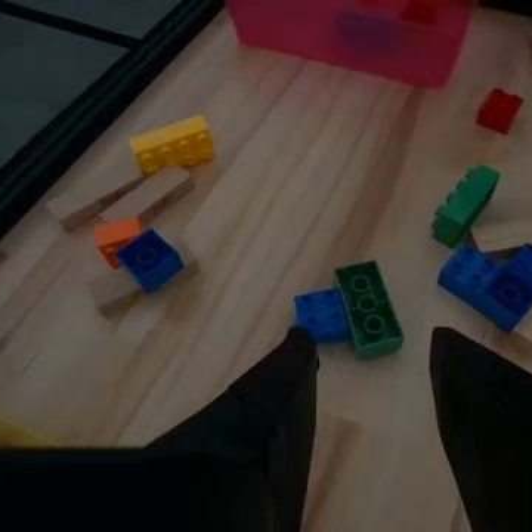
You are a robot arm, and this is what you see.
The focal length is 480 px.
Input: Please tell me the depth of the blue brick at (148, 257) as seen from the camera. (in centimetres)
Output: Its depth is about 33.1 centimetres.
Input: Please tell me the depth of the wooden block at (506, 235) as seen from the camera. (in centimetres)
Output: Its depth is about 36.6 centimetres.
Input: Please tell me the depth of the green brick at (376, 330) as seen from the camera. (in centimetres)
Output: Its depth is about 32.3 centimetres.
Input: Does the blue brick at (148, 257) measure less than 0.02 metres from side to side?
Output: no
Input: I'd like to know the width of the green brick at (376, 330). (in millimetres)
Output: Close to 30 millimetres.
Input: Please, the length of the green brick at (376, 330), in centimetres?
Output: Maybe 6.7 centimetres.
